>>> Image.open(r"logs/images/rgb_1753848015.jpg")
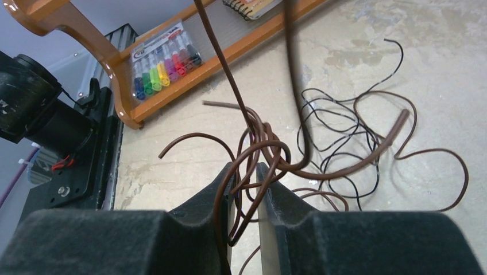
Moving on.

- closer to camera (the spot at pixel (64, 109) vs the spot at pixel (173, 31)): the spot at pixel (64, 109)
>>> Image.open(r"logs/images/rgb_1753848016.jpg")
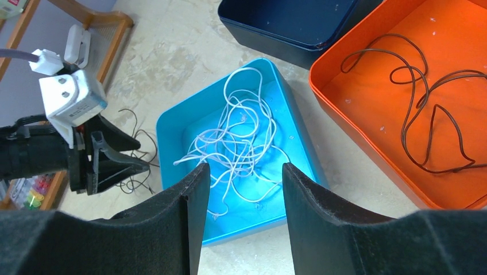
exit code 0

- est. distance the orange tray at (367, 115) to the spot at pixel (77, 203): 52.8 centimetres
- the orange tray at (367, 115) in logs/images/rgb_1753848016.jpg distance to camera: 27.6 centimetres
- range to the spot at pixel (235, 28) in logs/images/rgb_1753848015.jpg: 35.4 centimetres
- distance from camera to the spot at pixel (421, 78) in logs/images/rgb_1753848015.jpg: 23.1 centimetres
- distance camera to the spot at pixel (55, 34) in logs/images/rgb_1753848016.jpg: 60.2 centimetres
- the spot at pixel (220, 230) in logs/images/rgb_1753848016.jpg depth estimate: 32.0 centimetres
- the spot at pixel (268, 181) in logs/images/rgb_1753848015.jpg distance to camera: 10.6 centimetres
